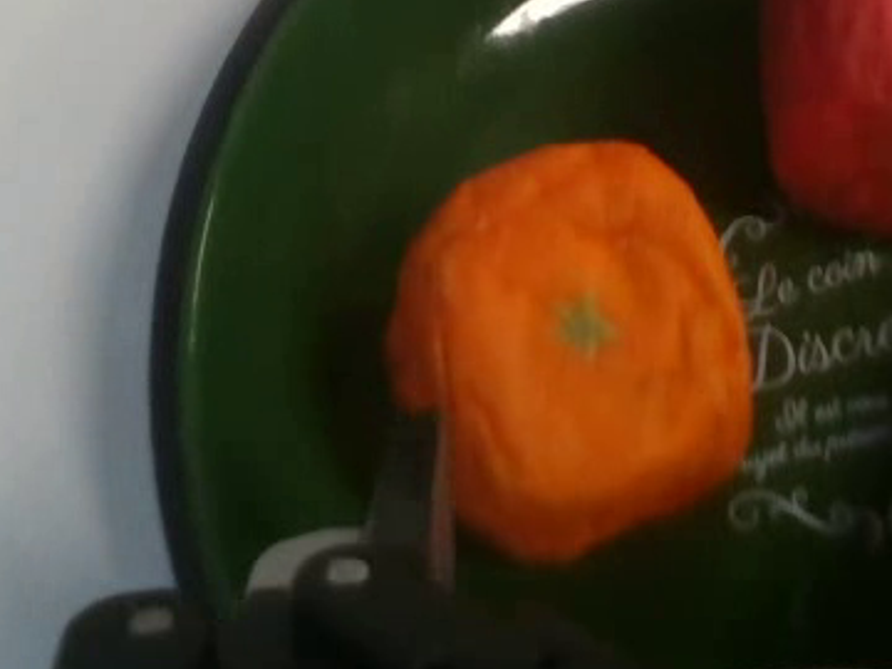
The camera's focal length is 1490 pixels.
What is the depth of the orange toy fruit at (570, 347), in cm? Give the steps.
Real size ~ 6.0 cm
Edge pixels: (488, 169), (649, 518)
Size in pixels = sqrt((649 - 488)**2 + (518 - 169)**2) = 384 px
Depth = focal length * real size / size in pixels = 1490 * 6.0 / 384 = 23.3 cm
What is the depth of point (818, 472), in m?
0.265
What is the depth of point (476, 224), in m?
0.228
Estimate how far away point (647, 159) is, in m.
0.237
